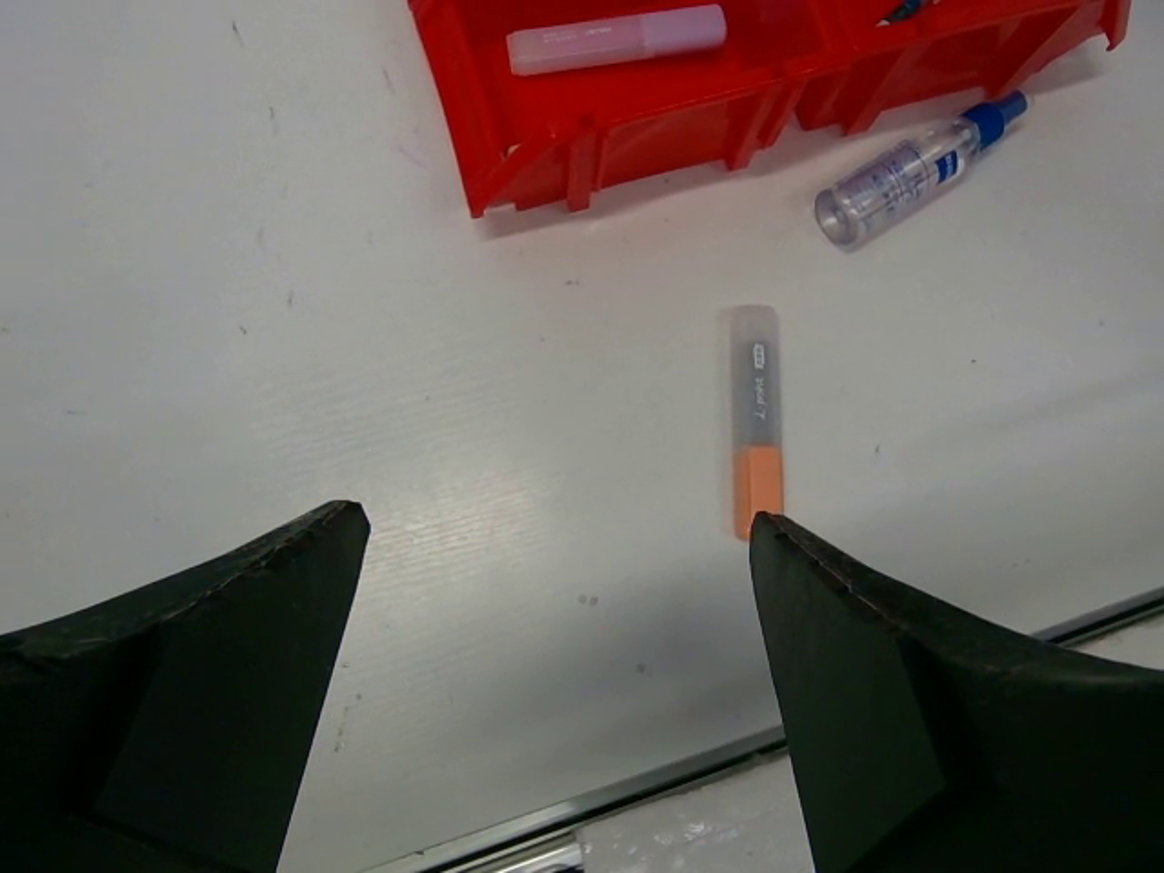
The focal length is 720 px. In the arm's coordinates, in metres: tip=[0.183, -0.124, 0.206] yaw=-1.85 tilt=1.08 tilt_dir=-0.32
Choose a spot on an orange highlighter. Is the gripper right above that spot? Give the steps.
Orange highlighter: pixel (757, 462)
Where the gripper would land: (543, 559)
Offset right in the image ~ 0.101 m
Offset up in the image ~ 0.046 m
Image right, in the arm's axes = (cos(yaw), sin(yaw)) = (cos(-1.85), sin(-1.85)) = (-0.276, -0.961)
Image up, in the arm's axes = (-sin(yaw), cos(yaw)) = (0.961, -0.276)
Move = offset right * image right + offset up * image up = 0.101 * (-0.276, -0.961) + 0.046 * (0.961, -0.276) = (0.016, -0.110) m
Goal = tip + move = (0.183, -0.124) + (0.016, -0.110) = (0.199, -0.234) m
Distance to move = sqrt(0.016**2 + (-0.110)**2) = 0.111 m
Lined up (within 0.02 m)? 0.111 >= 0.02, so no
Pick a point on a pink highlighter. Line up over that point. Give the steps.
Pink highlighter: pixel (652, 35)
Where the gripper would land: (543, 559)
Offset right in the image ~ 0.052 m
Offset up in the image ~ 0.274 m
Image right, in the arm's axes = (cos(yaw), sin(yaw)) = (cos(-1.85), sin(-1.85)) = (-0.276, -0.961)
Image up, in the arm's axes = (-sin(yaw), cos(yaw)) = (0.961, -0.276)
Move = offset right * image right + offset up * image up = 0.052 * (-0.276, -0.961) + 0.274 * (0.961, -0.276) = (0.249, -0.126) m
Goal = tip + move = (0.183, -0.124) + (0.249, -0.126) = (0.432, -0.250) m
Distance to move = sqrt(0.249**2 + (-0.126)**2) = 0.279 m
Already lined up (within 0.02 m)? 0.279 >= 0.02, so no
